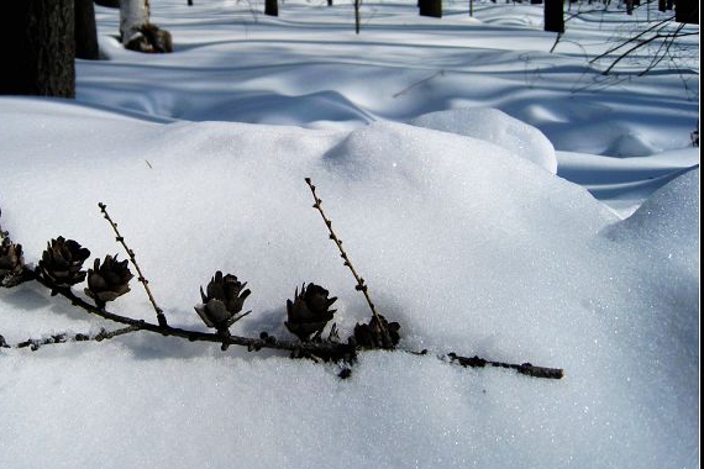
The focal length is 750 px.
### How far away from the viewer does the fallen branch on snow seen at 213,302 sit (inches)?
12.4 inches

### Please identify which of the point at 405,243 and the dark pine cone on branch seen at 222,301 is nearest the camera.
The dark pine cone on branch seen at 222,301

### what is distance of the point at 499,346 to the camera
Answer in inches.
12.7 inches

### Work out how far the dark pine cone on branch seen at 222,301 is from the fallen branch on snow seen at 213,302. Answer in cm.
0.4 centimeters

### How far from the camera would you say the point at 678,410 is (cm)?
30.6 centimeters

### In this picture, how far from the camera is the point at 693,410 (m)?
0.308 meters

